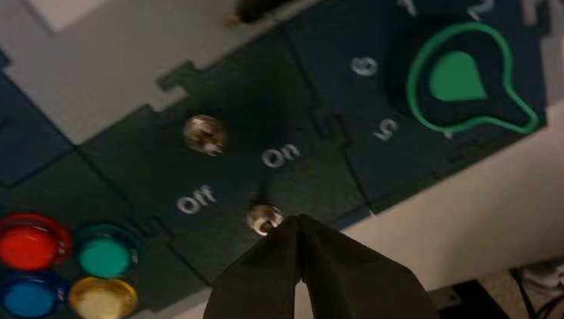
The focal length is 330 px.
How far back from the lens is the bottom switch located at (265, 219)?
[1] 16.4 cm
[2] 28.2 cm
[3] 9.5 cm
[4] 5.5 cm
1
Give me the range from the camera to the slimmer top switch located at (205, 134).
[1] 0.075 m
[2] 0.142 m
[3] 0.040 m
2
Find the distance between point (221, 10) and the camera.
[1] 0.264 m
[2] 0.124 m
2
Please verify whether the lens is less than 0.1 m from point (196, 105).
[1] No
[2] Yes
1
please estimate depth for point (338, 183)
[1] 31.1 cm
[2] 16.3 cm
2
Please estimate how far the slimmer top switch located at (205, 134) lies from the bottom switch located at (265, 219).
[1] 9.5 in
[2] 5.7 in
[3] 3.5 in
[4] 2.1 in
4
